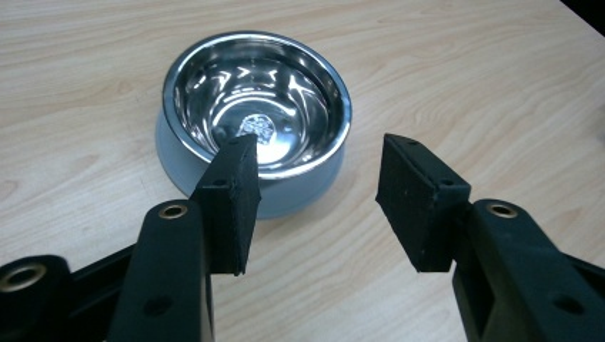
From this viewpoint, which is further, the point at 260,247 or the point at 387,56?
the point at 387,56

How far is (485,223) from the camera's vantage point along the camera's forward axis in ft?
0.23

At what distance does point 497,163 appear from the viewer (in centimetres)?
31.4

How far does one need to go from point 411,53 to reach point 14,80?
1.277 ft

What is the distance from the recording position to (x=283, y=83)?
27.6 cm

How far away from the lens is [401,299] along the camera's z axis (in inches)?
9.03

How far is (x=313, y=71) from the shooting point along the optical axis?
10.19 inches

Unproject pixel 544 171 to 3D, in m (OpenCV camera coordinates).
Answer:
(0.257, 0.001, 0.323)

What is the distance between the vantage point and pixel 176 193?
232 mm

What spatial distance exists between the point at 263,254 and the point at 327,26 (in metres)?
0.27

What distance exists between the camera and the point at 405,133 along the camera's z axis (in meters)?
0.31

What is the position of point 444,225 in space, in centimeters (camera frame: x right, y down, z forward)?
(3.8, 1.5, 8.1)

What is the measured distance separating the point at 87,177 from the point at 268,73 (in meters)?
0.16

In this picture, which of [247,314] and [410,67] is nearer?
[247,314]

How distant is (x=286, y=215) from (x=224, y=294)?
7.1 centimetres

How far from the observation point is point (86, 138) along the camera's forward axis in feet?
0.78

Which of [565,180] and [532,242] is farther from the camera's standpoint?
[565,180]
